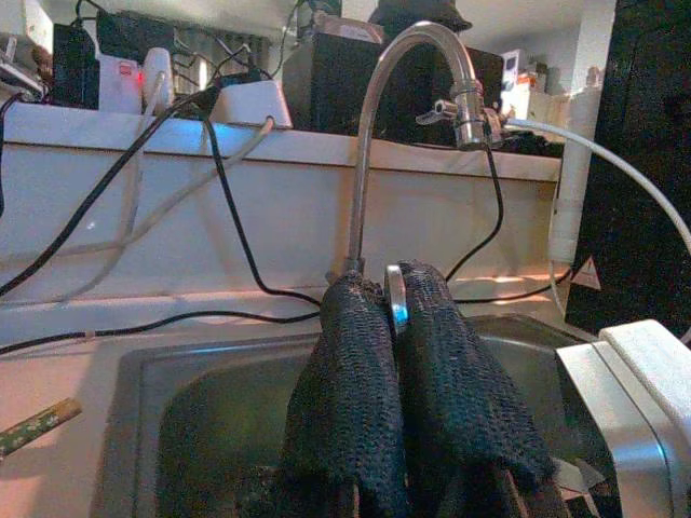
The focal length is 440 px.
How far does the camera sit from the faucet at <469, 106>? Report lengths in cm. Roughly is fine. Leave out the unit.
35

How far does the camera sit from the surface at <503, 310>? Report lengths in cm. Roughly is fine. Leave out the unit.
66

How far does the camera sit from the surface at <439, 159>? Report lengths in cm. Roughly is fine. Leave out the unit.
58

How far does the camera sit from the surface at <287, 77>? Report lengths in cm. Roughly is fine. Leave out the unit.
69

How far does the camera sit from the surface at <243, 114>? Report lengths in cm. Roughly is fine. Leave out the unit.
46

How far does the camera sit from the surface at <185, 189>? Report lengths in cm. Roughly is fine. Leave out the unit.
46

